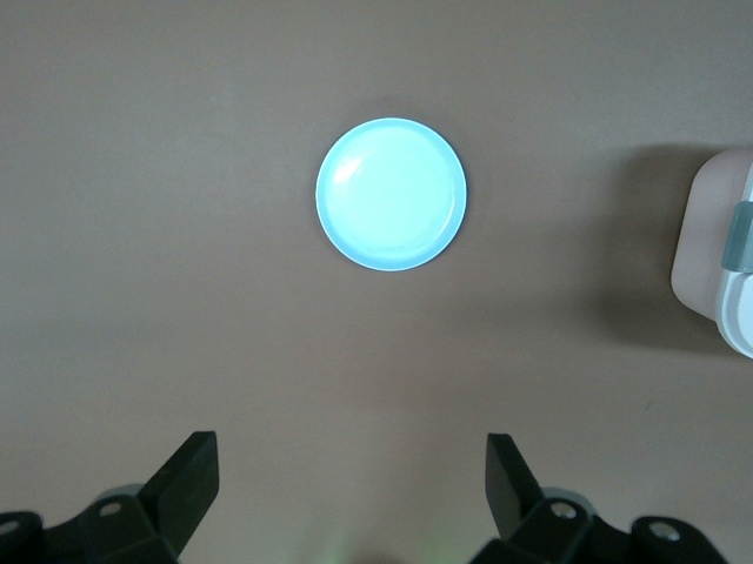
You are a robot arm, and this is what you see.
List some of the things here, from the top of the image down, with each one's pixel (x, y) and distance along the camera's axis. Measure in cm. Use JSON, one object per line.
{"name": "light blue plate", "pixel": [392, 195], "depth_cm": 57.3}
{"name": "white plastic container", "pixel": [712, 270], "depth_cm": 47.5}

